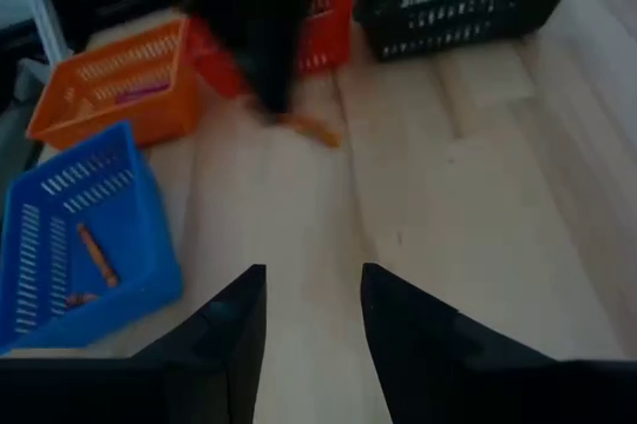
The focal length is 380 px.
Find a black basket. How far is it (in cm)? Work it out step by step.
Location: (413, 27)
Opposite edges: (365, 30), (532, 30)
Size in the image = 532 - 365 = 167 px
Physical size ≈ 13.1 cm
Depth = focal length * physical size / size in the image = 380 * 13.1 / 167 = 29.8 cm
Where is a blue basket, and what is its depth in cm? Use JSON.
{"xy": [91, 187], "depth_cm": 33.4}
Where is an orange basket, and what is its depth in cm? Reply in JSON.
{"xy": [125, 81], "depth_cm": 41.3}
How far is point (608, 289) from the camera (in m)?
0.194
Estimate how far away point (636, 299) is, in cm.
18.8
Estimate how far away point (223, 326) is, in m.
0.068
